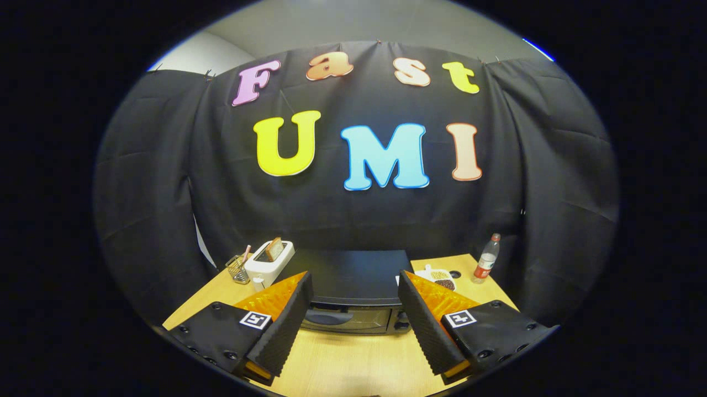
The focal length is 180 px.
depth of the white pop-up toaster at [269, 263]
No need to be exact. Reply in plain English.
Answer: The white pop-up toaster at [269, 263] appears at a camera distance of 430 mm.
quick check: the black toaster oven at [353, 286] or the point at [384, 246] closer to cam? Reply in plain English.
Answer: In this photo, of the black toaster oven at [353, 286] and the point at [384, 246], the one closer to the camera is the black toaster oven at [353, 286].
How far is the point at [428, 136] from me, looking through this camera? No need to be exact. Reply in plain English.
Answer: Seen from the camera, the point at [428, 136] lies at a depth of 688 mm.
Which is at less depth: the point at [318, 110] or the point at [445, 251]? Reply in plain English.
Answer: The point at [318, 110] and the point at [445, 251] differ in depth, and the closer of them is the point at [318, 110].
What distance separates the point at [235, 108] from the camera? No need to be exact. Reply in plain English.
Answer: Relative to the camera, the point at [235, 108] sits at a depth of 636 mm.
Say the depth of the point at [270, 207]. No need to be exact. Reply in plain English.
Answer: The point at [270, 207] is at a depth of 723 mm.
